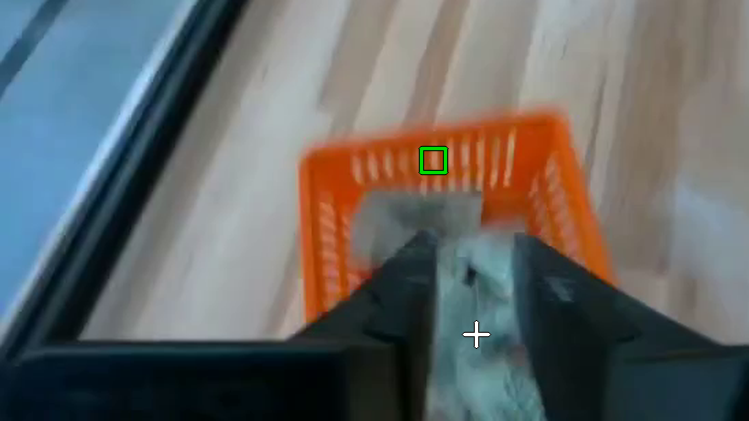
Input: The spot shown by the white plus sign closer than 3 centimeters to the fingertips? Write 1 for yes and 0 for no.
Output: 0
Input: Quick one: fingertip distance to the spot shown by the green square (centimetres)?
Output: 9.4
